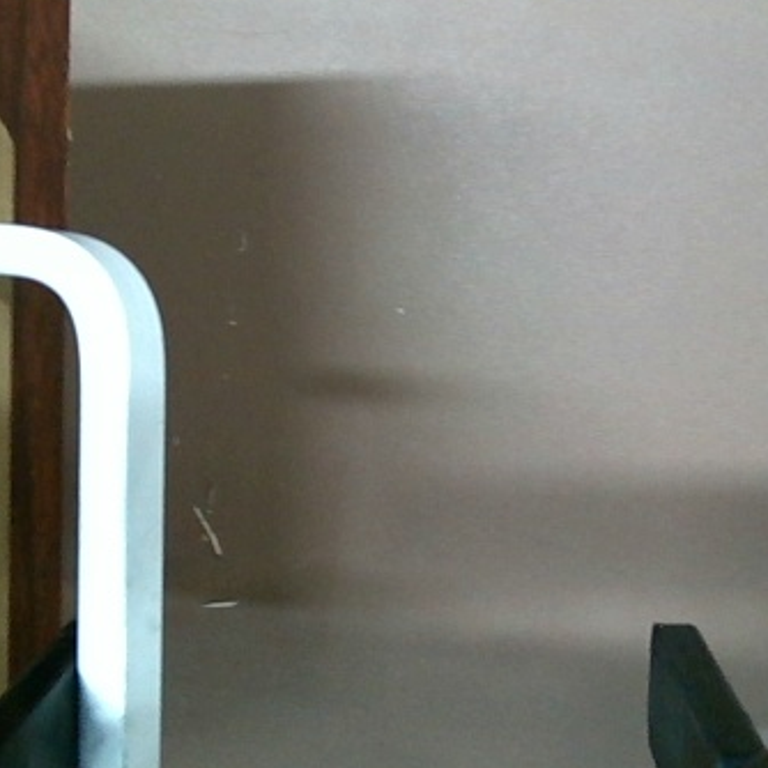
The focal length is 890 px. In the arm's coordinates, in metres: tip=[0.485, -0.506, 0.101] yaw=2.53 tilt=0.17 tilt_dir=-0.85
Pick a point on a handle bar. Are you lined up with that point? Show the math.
Handle bar: at (123, 504)
Going straight down, the gripper lands at: (472, 490)
Gap right in the image ≈ -0.027 m
Gap up in the image ≈ 0.037 m
Image right, in the arm's axes = (cos(yaw), sin(yaw)) = (cos(2.53), sin(2.53)) = (-0.819, 0.574)
Image up, in the arm's axes = (-sin(yaw), cos(yaw)) = (-0.574, -0.819)
Move = gap right · image right + gap up · image up = -0.027 · (-0.819, 0.574) + 0.037 · (-0.574, -0.819) = (0.001, -0.046) m
Target = tip + move = (0.485, -0.506) + (0.001, -0.046) = (0.486, -0.552) m
Distance to move = √(0.001² + (-0.046)²) = 0.046 m
Lined up (within 0.02 m)? 0.046 ≥ 0.02, so no
